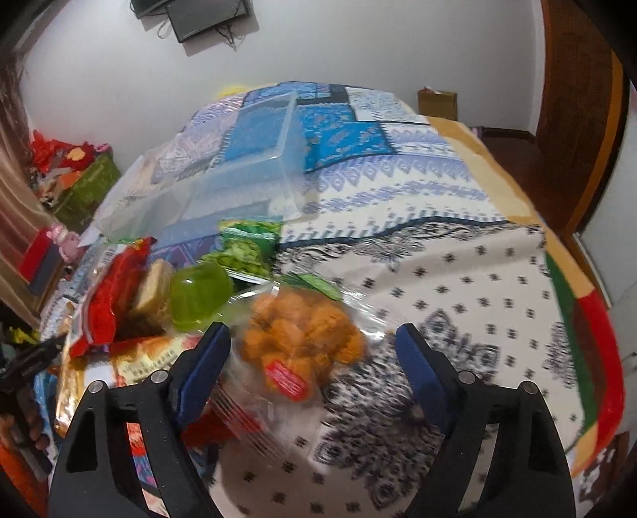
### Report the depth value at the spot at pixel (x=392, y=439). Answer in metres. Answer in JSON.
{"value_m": 0.090}

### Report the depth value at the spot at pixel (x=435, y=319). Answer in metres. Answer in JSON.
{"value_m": 0.121}

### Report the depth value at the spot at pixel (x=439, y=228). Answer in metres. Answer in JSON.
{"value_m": 0.160}

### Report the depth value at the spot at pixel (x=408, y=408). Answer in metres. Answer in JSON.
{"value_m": 0.097}

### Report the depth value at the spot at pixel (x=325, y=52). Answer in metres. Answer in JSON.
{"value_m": 0.933}

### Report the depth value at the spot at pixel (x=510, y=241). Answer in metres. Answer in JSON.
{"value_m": 0.120}

